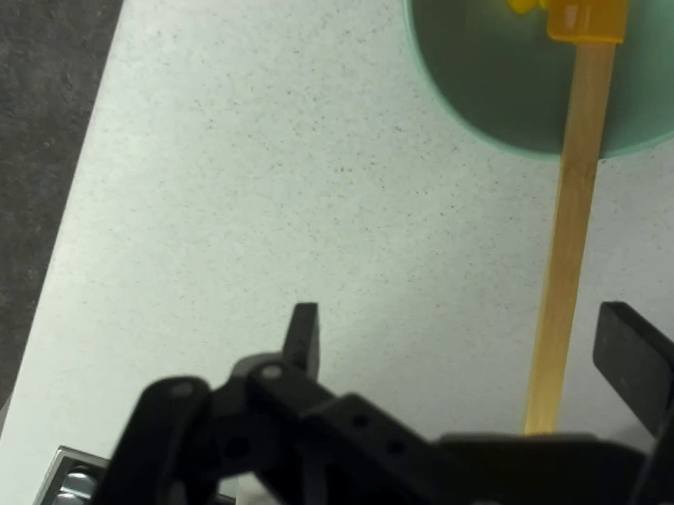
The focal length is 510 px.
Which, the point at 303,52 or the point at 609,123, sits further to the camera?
the point at 303,52

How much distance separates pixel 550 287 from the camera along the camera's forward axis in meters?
0.236

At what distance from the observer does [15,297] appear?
1858mm

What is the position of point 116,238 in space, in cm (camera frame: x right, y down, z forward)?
(-18.0, -1.2, 42.7)

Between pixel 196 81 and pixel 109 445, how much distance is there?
1.702 feet

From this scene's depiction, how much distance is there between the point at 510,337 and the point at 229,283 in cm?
25.8

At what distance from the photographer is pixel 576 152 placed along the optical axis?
22.4cm

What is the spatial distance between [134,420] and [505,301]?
1.262ft

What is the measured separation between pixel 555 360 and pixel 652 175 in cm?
18.8

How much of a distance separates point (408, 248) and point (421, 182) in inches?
2.47

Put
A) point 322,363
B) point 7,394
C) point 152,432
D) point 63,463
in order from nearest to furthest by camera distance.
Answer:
1. point 152,432
2. point 322,363
3. point 63,463
4. point 7,394

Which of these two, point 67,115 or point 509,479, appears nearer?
point 509,479

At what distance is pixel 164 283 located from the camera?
458mm

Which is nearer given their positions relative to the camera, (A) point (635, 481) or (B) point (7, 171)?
(A) point (635, 481)

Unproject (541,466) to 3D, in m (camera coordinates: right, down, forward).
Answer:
(0.035, 0.037, 0.087)

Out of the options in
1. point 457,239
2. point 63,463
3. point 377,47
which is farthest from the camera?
point 63,463

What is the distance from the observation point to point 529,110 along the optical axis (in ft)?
0.838

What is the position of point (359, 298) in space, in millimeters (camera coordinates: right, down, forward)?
(20, 40, 451)

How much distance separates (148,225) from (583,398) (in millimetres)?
447

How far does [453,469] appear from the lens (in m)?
0.077

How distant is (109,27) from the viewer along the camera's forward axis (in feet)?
3.921

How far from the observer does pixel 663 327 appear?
1.445ft

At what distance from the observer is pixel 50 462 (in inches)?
27.67
